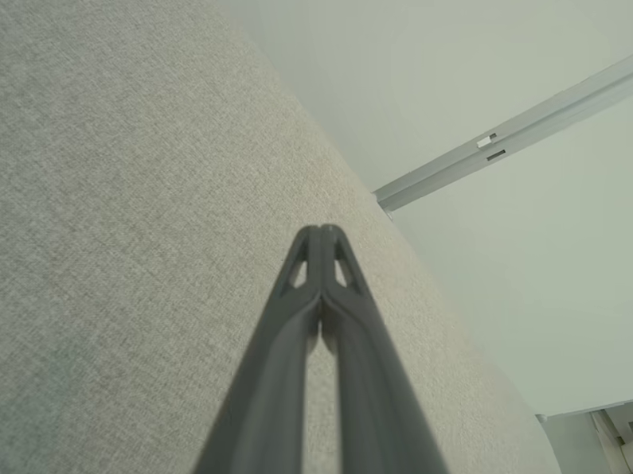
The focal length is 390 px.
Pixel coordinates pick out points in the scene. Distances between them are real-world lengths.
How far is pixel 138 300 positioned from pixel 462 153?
642 millimetres

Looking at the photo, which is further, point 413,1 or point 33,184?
point 413,1

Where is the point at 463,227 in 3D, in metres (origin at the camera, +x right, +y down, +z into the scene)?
(0.301, -0.019, 0.793)

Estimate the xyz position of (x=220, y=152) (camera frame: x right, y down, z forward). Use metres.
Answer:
(-0.058, -0.052, 0.235)

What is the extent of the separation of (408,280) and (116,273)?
29.8 centimetres

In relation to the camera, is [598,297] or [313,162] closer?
[313,162]

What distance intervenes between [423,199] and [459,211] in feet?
0.246

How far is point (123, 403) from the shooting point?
0.455ft

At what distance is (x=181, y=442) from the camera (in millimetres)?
150

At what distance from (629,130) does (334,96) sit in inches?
18.63

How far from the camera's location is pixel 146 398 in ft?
0.477

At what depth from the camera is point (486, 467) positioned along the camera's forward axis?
0.356 metres

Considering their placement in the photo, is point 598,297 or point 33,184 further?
point 598,297

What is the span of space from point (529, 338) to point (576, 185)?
44.0cm

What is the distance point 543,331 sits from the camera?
0.934 meters

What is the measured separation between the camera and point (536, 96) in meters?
0.589

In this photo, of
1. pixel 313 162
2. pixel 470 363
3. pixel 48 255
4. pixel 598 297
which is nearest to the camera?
pixel 48 255

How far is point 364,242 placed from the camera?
348 millimetres

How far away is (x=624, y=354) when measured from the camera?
924 millimetres

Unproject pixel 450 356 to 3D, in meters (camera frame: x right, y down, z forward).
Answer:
(0.134, 0.119, 0.395)

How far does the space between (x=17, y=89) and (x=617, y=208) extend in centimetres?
86.3

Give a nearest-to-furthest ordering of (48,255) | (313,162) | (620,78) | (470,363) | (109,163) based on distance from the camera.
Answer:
(48,255)
(109,163)
(313,162)
(470,363)
(620,78)

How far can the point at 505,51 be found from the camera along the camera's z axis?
1.812 feet
